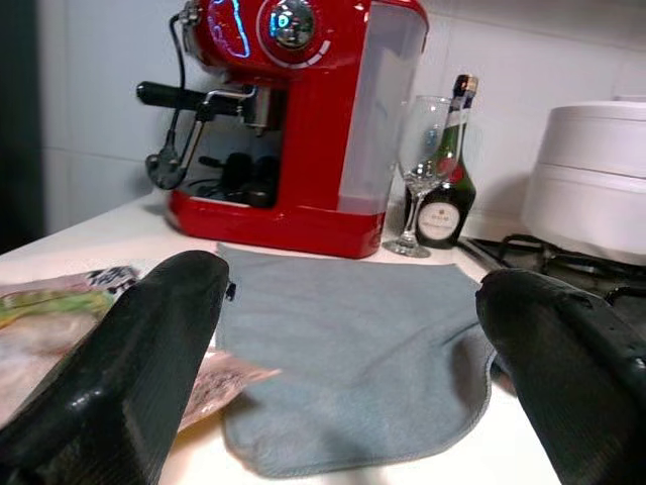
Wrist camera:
How far is the point at <602, 130> from where the picture was taken in centimetres? 45.0
how far is it the point at <284, 49> to the point at <430, 103>
[centimetres] 22.3
What distance separates the point at <384, 388> from the camera in centimetres? 21.4
Is the camera more than 20 centimetres away from the point at <284, 49>? (yes/no) yes
Find the distance between the point at <430, 103> and the camera. [centimetres] 53.4
depth check: the point at <458, 374> vs the point at <34, 370>, which is farther point at <458, 374>
